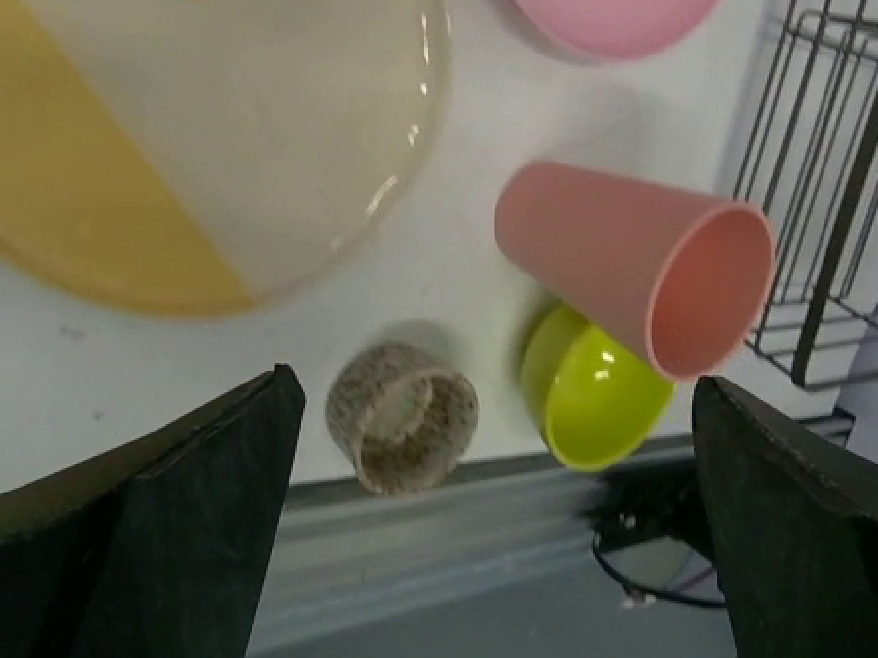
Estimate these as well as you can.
**Question:** If the bowl at (x=595, y=399) slid sideways at a constant speed, which way, left or right, would get it out of the photo sooner?
**Answer:** right

**Question:** Seen from the wrist camera, if the arm fetches the tapered pink cup at (x=660, y=264) and brings it back to the gripper's starting point, is the trip back a move to the left?
**Answer:** yes

